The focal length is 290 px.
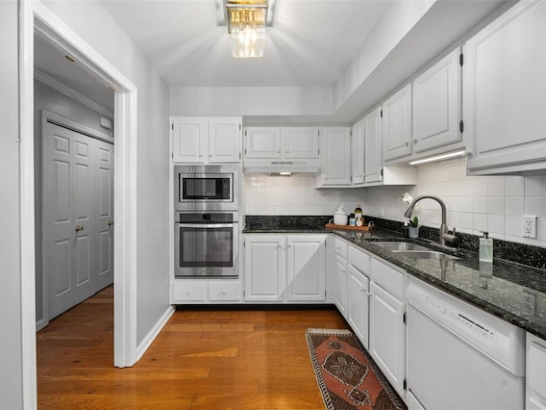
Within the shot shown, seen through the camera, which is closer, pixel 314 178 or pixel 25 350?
pixel 25 350

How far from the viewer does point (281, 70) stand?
2.81 metres

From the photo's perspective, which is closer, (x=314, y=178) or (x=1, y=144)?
(x=1, y=144)

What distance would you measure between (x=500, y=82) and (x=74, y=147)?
3.86 metres

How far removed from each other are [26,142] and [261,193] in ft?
9.22

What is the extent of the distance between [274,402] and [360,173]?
2316 millimetres

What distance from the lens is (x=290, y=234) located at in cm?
325

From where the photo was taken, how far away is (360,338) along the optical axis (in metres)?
2.36

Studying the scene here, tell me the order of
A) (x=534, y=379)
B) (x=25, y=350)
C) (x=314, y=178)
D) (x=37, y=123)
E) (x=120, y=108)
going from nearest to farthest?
(x=534, y=379), (x=25, y=350), (x=120, y=108), (x=37, y=123), (x=314, y=178)

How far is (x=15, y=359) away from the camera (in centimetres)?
114

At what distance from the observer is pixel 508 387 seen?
1015 millimetres

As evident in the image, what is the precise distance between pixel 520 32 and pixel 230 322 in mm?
2976

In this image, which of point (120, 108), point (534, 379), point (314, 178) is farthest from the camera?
point (314, 178)

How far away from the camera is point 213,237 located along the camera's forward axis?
317cm

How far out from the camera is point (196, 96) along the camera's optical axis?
3201 mm

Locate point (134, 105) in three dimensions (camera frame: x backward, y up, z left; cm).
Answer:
(-221, 77, 108)

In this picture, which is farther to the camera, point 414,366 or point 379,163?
point 379,163

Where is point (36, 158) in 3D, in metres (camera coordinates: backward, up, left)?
(-2.77, 0.46, 2.34)

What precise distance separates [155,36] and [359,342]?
3011mm

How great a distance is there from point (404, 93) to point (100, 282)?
4.15 metres

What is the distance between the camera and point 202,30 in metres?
2.13

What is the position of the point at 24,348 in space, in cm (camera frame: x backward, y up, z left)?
(-117, -60, 104)

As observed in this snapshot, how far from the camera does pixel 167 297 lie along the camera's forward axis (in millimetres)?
3091
